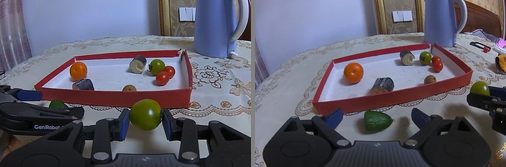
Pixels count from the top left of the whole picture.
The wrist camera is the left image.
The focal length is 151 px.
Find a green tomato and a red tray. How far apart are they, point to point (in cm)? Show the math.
Green tomato: pixel (146, 114), depth ≈ 13.1 cm
Red tray: pixel (115, 98), depth ≈ 23.2 cm
Gap across the image ≈ 4.8 cm
Depth gap = 23.2 − 13.1 = 10.1 cm
Straight-line distance = √(gap across the image² + depth gap²) = √(4.8² + 10.1²) = 11.2 cm
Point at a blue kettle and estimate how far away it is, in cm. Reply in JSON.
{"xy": [217, 20], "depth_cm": 37.9}
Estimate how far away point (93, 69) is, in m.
0.40
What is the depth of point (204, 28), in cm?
41.5
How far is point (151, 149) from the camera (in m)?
0.16
